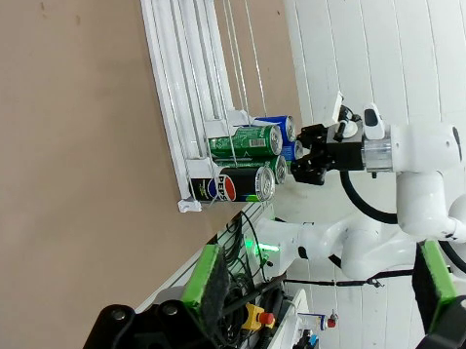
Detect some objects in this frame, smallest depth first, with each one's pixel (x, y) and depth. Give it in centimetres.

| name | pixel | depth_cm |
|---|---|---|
| black soda can | [232, 184] | 53.4 |
| green soda can | [247, 141] | 59.1 |
| green soda can | [278, 165] | 60.0 |
| blue soda can | [285, 123] | 64.6 |
| blue soda can | [291, 151] | 67.3 |

